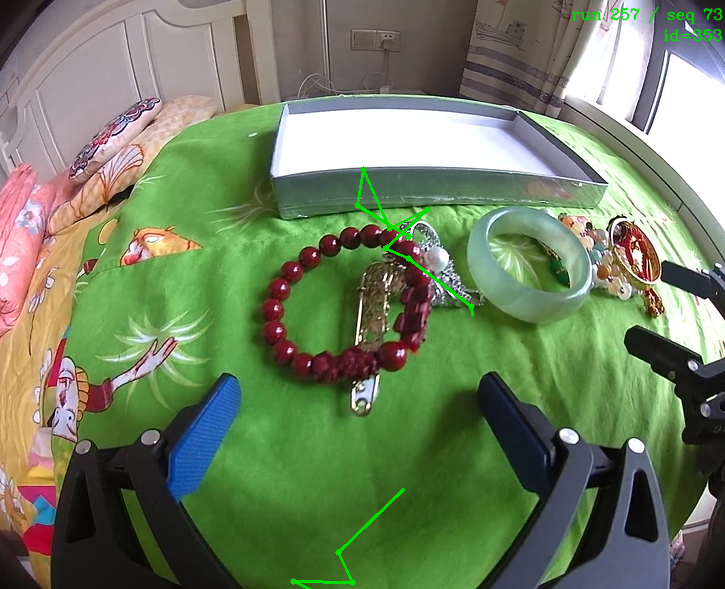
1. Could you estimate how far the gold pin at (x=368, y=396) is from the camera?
Roughly 0.108 meters.
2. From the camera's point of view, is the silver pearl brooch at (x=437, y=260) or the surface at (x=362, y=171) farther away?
The surface at (x=362, y=171) is the more distant one.
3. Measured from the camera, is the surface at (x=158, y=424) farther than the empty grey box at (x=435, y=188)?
No.
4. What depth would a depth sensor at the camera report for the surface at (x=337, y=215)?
Depth: 0.175 meters.
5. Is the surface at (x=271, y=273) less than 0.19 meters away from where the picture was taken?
Yes.
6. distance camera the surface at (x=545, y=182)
Approximately 0.170 meters.
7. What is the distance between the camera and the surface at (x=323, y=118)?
Close to 0.258 meters.
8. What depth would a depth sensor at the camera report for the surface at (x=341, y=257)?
Its depth is about 0.153 meters.
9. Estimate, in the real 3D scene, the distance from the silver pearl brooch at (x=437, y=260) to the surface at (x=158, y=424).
About 0.153 meters, straight-line.
